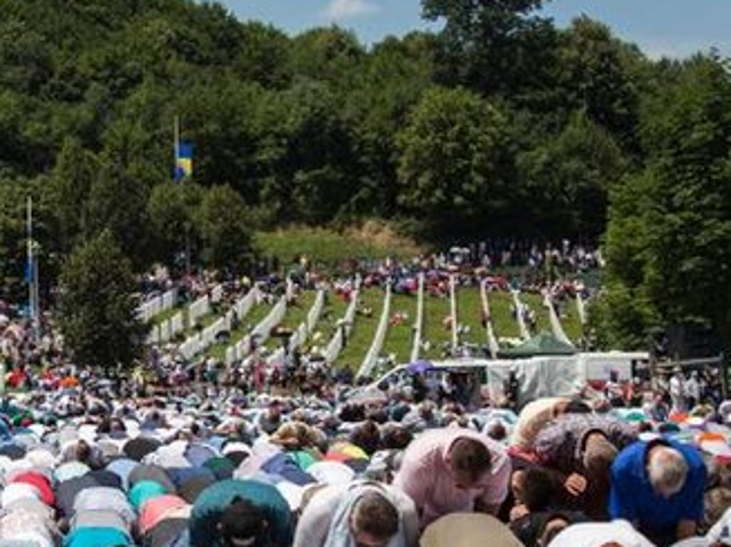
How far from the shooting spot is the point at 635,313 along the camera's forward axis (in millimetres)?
47597

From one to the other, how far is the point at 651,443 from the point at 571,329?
50.8 m

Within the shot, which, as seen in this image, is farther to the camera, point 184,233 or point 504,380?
point 184,233

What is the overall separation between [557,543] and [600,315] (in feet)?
143

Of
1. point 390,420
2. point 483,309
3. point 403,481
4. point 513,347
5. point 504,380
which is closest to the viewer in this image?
point 403,481

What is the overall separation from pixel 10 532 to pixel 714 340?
109 ft

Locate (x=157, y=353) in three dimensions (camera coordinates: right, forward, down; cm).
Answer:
(-654, 5005, 253)

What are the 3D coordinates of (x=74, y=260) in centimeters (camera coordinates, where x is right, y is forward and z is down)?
(-818, 4466, -39)

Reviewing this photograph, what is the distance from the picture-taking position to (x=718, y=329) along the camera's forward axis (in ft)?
133

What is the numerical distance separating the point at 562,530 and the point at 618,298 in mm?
40928

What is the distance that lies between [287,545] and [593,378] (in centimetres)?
2587

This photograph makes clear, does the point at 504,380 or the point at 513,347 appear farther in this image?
the point at 513,347

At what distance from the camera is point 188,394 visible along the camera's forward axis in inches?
1516

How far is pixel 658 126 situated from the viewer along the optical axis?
44065mm

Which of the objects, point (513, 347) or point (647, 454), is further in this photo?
point (513, 347)

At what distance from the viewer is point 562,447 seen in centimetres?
1018

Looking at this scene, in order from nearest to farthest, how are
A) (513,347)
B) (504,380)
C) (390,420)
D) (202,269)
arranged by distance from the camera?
(390,420) → (504,380) → (513,347) → (202,269)

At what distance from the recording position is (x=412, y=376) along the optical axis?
35654mm

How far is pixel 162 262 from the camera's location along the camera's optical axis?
72.6 metres

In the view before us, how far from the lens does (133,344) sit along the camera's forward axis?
1761 inches

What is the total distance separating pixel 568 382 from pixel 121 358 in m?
14.7

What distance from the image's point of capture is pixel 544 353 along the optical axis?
137 feet

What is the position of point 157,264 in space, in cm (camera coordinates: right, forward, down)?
(-940, 7202, -41)
